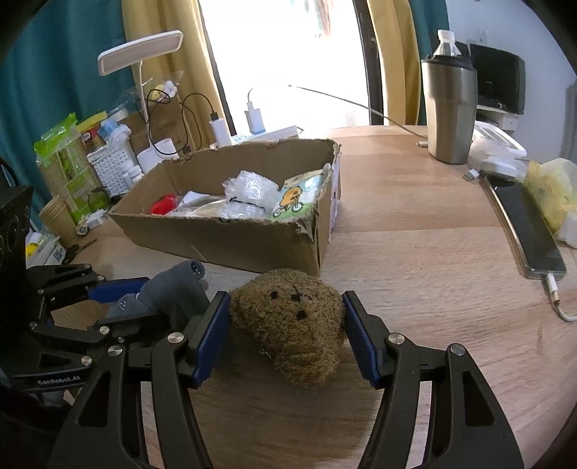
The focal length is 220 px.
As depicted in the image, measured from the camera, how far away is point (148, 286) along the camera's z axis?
0.14m

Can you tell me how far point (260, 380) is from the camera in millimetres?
121

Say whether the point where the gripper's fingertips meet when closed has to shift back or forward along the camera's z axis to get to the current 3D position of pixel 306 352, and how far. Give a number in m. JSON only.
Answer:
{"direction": "back", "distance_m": 0.036}

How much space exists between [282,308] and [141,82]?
0.47 m

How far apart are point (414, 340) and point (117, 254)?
0.37 meters

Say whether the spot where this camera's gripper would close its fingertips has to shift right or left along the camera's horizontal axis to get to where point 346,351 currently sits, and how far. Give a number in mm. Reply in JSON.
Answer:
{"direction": "right", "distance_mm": 38}

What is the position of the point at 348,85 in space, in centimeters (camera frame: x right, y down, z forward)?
(37.2, -88.3, 105.4)

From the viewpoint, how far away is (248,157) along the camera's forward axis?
249 mm

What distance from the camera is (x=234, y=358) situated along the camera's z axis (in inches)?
5.34

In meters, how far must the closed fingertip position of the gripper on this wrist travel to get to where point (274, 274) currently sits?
0.02

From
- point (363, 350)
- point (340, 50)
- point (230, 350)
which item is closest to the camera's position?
point (363, 350)

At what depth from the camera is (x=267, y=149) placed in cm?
23.5

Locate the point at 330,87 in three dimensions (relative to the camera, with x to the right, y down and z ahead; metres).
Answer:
(0.267, -0.881, 1.090)

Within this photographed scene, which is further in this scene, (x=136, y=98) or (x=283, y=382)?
(x=136, y=98)

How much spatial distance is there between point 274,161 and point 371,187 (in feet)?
0.39

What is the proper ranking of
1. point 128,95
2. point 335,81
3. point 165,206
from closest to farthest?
point 165,206, point 128,95, point 335,81

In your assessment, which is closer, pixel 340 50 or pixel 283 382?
pixel 283 382

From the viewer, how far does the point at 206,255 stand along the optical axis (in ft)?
0.65

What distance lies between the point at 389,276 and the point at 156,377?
0.535ft

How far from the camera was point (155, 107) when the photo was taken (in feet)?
1.25

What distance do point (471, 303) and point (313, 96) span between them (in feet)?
4.81

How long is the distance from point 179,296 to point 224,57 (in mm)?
1493

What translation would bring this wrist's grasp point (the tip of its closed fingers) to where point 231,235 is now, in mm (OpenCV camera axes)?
(-38, -37, 21)

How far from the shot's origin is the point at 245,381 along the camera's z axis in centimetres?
12.2

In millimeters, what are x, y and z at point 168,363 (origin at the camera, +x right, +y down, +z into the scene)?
(-41, 44, 60)

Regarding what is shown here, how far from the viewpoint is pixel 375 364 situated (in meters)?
0.07

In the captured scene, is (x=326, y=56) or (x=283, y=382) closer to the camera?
(x=283, y=382)
